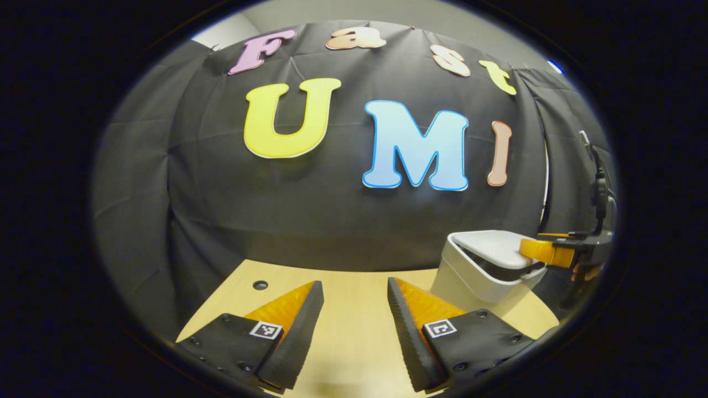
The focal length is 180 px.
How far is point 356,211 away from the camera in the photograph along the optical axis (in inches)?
22.08

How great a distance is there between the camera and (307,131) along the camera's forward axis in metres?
0.480

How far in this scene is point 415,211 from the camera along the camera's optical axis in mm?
563

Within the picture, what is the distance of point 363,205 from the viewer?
1.830ft

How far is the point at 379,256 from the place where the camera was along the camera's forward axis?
0.613m

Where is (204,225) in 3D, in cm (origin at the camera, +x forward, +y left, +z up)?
(55.5, 63.4, -10.7)

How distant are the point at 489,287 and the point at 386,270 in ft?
1.546

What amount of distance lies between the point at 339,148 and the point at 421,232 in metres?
0.420

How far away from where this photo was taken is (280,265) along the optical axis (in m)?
0.637

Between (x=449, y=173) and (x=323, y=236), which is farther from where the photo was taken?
(x=323, y=236)

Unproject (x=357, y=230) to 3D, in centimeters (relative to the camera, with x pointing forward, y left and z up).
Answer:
(57.9, -1.3, -10.1)

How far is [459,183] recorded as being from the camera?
1.624 ft

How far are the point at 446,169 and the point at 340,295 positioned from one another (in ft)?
1.879

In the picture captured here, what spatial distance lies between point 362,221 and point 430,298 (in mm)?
468

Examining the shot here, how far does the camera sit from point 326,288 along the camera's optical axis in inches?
21.31

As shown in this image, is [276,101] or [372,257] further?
[372,257]

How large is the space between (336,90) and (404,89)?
21.7 centimetres

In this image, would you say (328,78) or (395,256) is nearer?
(328,78)

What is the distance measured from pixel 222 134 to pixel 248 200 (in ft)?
0.994

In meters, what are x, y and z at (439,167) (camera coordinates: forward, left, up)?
(0.495, -0.269, 0.128)

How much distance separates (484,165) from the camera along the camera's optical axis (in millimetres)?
454
